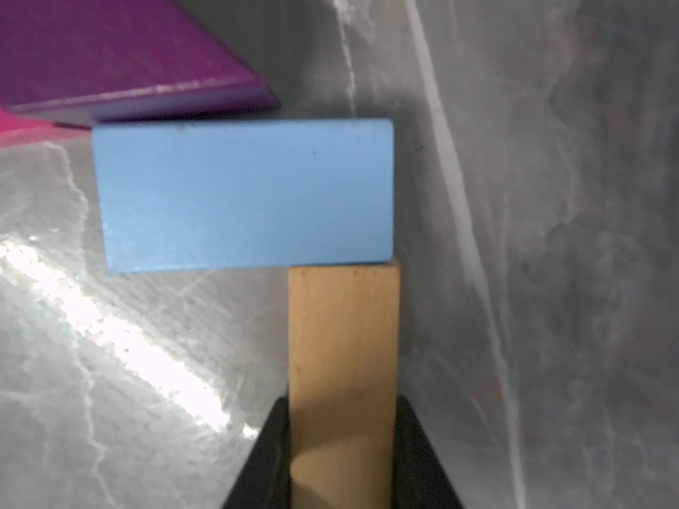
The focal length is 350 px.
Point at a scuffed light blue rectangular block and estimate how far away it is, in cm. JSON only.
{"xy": [215, 193], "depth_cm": 7.3}
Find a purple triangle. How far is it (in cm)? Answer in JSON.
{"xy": [96, 51], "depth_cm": 5.7}
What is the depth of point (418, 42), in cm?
8.7
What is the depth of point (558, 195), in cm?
9.5
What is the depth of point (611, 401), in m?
0.10
